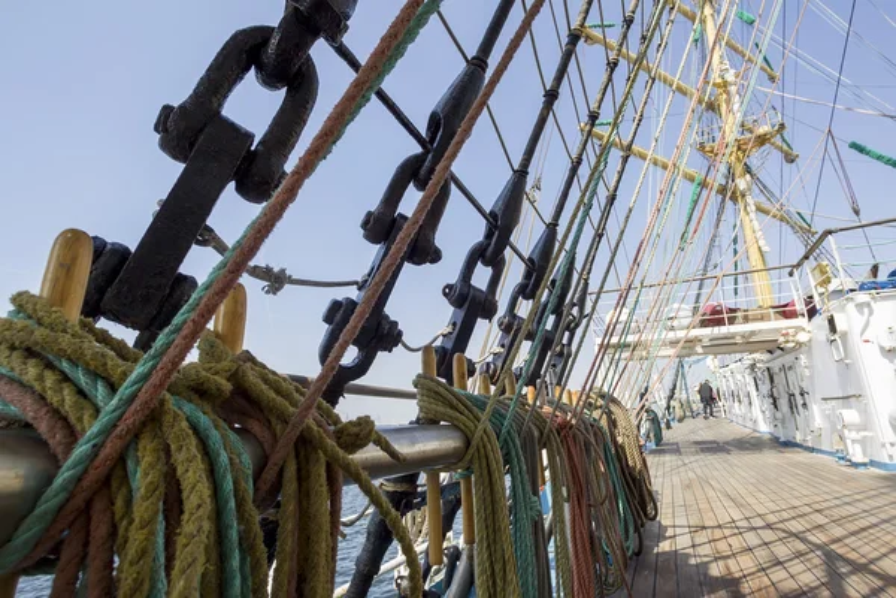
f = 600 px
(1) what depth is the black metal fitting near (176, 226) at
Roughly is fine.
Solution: 774 mm, roughly.
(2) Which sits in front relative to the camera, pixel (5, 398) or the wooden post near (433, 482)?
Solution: Pixel (5, 398) is in front.
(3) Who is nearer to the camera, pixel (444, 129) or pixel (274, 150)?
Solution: It looks like pixel (274, 150) is nearer.
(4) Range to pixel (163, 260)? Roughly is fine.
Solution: Around 771 mm.
